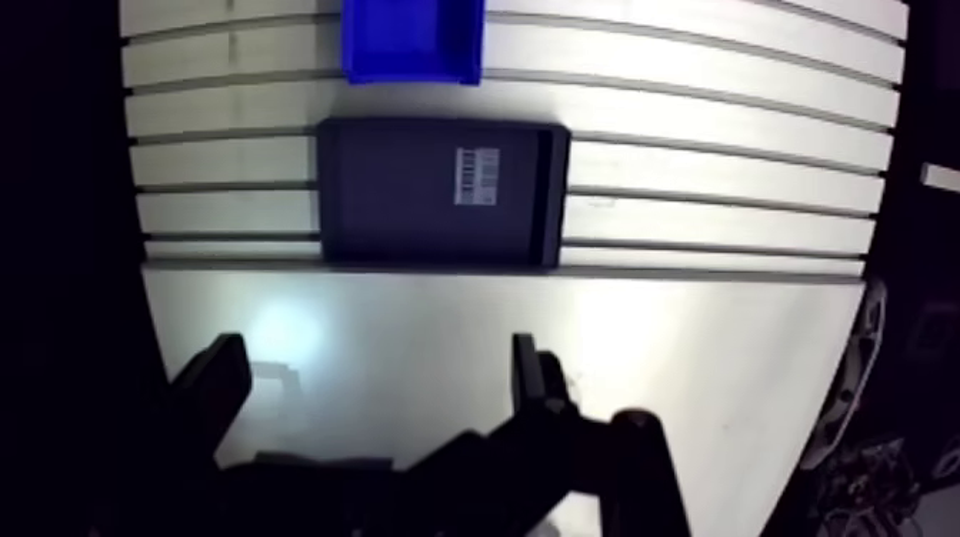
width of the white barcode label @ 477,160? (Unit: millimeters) 36 mm
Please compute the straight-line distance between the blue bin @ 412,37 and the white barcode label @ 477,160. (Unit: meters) 0.12 m
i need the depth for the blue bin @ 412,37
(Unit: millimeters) 419 mm
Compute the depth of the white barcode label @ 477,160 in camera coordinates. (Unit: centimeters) 46 cm
